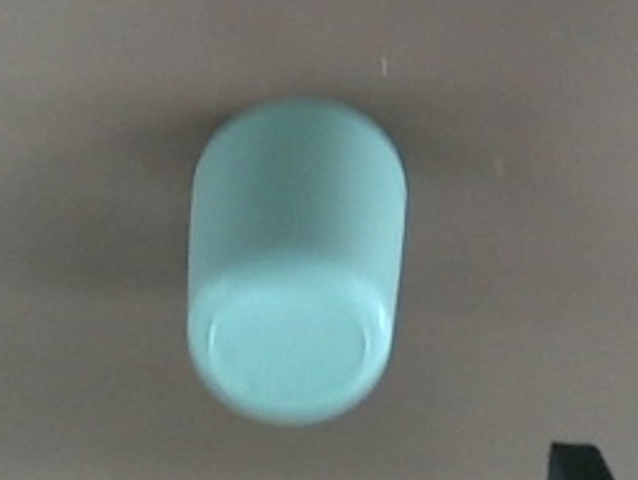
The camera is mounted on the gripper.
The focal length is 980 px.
[request] How wide does the hand have to open to take the pale sage green cup? Use millimeters. Format: JSON
[reply] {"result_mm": 62}
[request] What depth would a depth sensor at the camera report for the pale sage green cup? Use millimeters. Format: JSON
[reply] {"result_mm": 249}
[request] How big is the pale sage green cup along its longest side? Use millimeters. Format: JSON
[reply] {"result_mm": 106}
